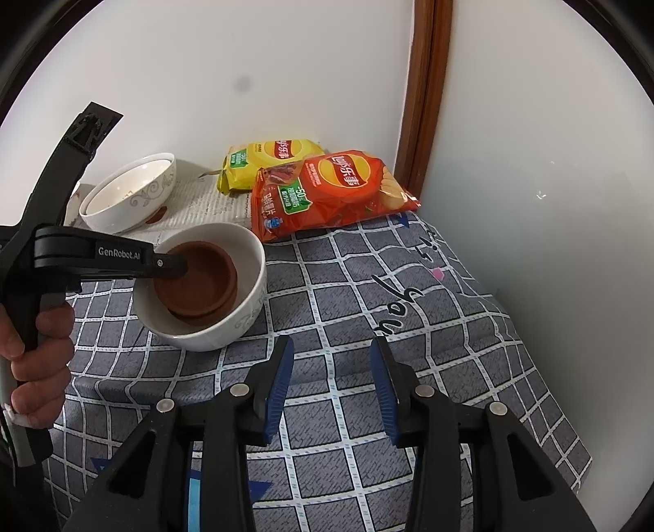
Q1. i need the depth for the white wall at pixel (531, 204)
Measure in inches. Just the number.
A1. 9.8

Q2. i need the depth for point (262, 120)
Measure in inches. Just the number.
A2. 15.3

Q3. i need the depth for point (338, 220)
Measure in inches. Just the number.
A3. 11.2

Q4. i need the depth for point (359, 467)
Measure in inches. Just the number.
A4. 5.6

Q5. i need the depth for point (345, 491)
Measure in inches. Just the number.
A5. 5.1

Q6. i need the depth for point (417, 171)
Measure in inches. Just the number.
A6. 19.1

